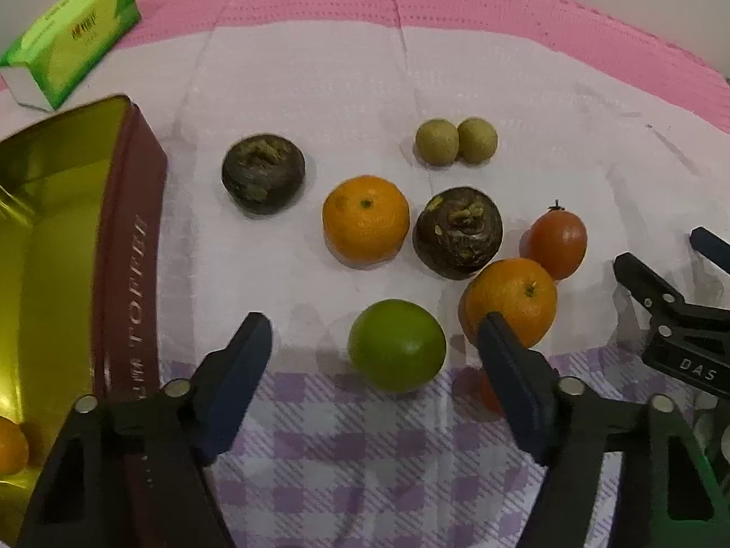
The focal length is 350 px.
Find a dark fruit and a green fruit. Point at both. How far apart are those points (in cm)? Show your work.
Dark fruit: pixel (261, 167), depth ≈ 15.1 cm
Green fruit: pixel (395, 342), depth ≈ 11.6 cm
Gap in the image plane ≈ 9.0 cm
Depth gap = 15.1 − 11.6 = 3.5 cm
Total distance = √(gap in the image plane² + depth gap²) = √(9.0² + 3.5²) = 9.7 cm
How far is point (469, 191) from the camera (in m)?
0.157
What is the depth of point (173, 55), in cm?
21.6
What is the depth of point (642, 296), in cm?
14.2
